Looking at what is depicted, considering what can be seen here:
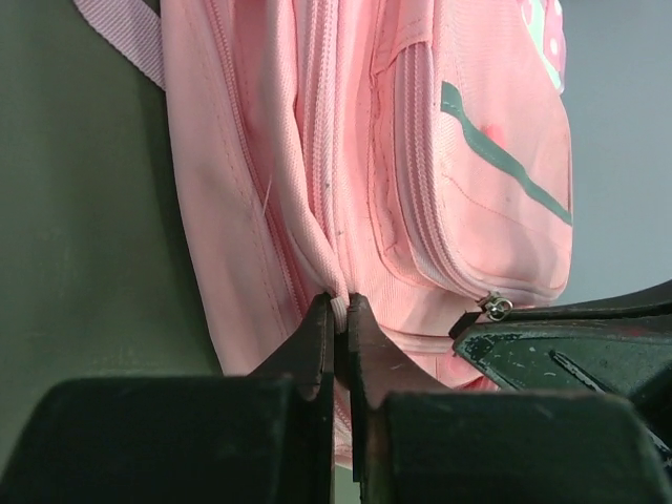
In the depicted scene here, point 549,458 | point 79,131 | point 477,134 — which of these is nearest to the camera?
point 549,458

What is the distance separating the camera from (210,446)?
3.1 centimetres

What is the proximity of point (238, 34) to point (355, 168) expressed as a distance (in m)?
0.052

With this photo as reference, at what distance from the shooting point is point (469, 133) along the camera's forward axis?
0.171m

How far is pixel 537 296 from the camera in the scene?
0.203 meters

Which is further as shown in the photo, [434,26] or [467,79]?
[467,79]

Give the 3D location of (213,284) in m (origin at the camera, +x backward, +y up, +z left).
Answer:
(-0.146, -0.011, 0.046)

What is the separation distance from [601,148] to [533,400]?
856mm

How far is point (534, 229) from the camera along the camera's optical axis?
0.216 metres

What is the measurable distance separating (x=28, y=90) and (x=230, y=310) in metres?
0.097

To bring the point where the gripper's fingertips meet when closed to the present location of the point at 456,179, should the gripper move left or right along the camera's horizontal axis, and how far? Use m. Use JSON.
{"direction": "right", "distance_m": 0.044}

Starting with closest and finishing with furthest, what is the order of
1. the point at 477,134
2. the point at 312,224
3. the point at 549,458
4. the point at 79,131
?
the point at 549,458 → the point at 312,224 → the point at 79,131 → the point at 477,134

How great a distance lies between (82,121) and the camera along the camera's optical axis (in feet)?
0.470

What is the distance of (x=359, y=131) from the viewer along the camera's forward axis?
0.431 feet

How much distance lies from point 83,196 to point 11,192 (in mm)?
20

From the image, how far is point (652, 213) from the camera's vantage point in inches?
26.90

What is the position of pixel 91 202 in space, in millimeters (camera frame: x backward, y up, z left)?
(-145, 18, 89)

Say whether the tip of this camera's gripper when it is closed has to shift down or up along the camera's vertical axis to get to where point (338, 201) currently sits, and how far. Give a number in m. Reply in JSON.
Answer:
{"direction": "up", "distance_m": 0.034}

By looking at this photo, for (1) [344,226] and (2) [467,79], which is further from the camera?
(2) [467,79]

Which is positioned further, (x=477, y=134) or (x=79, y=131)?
(x=477, y=134)

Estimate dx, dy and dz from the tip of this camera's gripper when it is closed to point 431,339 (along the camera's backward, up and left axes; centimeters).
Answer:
(-1.6, -1.6, -3.5)

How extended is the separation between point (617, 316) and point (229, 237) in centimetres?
14.7

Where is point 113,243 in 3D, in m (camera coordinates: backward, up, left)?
(-0.150, 0.004, 0.084)

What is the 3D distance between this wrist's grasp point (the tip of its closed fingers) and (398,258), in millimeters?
27

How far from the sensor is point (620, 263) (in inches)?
27.97

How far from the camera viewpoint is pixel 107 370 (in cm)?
14.7

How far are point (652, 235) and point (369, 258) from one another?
2.466 ft
